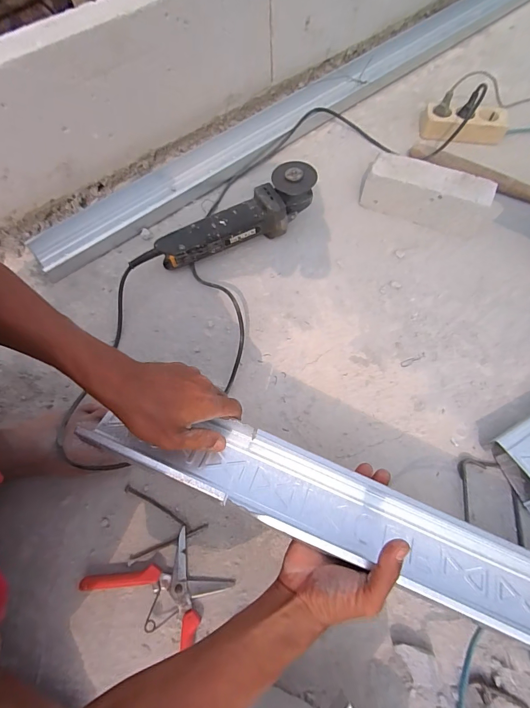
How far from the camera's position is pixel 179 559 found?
41.7 cm

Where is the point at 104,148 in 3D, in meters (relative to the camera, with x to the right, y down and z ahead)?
(-0.284, -0.363, 0.623)

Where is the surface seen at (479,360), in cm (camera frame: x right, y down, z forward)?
(31.9, 1.0, 52.4)

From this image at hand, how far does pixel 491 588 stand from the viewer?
1.128 ft

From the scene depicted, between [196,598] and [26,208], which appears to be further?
[26,208]

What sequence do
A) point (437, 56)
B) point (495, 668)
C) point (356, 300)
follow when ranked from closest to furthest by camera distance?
point (495, 668) → point (356, 300) → point (437, 56)

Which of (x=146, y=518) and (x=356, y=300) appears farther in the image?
(x=356, y=300)

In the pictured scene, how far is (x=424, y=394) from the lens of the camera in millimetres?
503

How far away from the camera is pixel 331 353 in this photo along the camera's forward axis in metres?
0.534

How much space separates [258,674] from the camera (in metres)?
0.263

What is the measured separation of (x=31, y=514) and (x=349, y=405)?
1.470 feet

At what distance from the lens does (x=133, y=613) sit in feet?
1.326

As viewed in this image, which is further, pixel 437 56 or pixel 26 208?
pixel 437 56

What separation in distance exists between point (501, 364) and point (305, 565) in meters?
0.411

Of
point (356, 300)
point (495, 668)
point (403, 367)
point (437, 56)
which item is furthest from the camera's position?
point (437, 56)

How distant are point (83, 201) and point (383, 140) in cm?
61.9

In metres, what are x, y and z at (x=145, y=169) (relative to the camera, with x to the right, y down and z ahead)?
(-0.235, -0.363, 0.693)

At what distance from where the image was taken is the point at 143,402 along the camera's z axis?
0.307 meters

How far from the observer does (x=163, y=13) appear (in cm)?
53.5

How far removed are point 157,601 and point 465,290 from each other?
61.8 cm

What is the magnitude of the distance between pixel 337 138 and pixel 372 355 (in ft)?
1.626

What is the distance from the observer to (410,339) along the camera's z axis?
54.0cm

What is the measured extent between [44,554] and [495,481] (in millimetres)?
573
